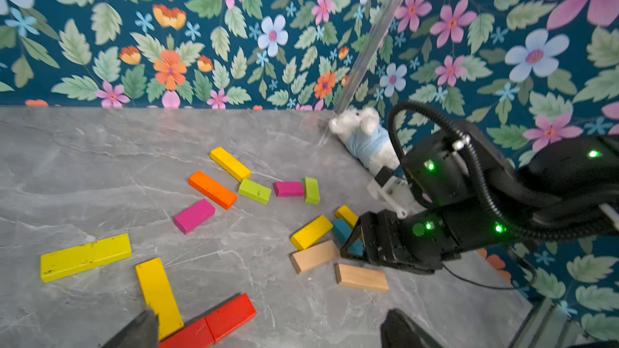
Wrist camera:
Please say if the plain wood block near 364,279 is on the left or right of the tool.
(A) left (B) right
Answer:
B
how far is the yellow block near 63,263 off the gripper centerline, left or right?
(A) 25.1 cm to the right (B) 25.1 cm to the left
Answer:
B
Is the red block near 237,312 to the gripper's left or to its right?
(A) left (B) right
Answer:
A
